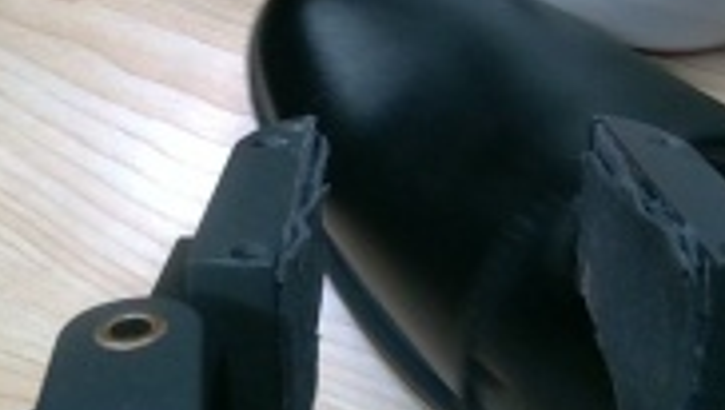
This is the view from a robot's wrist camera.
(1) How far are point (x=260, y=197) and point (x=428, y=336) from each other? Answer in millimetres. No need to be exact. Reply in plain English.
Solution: In the real scene, point (x=260, y=197) and point (x=428, y=336) are separated by 99 mm, point to point.
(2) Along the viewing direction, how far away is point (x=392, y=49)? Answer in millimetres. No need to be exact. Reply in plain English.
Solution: The distance from the camera to point (x=392, y=49) is 194 mm.
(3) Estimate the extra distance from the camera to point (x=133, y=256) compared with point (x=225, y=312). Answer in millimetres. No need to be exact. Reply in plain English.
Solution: Relative to point (x=225, y=312), point (x=133, y=256) is further back by 177 mm.
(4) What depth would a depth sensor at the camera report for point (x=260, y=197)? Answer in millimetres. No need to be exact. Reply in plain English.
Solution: Judging by eye, point (x=260, y=197) is 84 mm from the camera.
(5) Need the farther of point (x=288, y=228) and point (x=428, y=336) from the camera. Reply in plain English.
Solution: When point (x=288, y=228) and point (x=428, y=336) are compared by camera distance, the farther is point (x=428, y=336).
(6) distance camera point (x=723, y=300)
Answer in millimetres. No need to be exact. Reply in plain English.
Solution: Seen from the camera, point (x=723, y=300) lies at a depth of 72 mm.
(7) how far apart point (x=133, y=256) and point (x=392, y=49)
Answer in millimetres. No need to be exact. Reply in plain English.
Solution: The Euclidean distance from point (x=133, y=256) to point (x=392, y=49) measures 104 mm.
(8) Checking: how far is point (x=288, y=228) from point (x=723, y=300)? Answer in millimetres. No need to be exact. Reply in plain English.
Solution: distance from point (x=288, y=228) to point (x=723, y=300) is roughly 38 mm
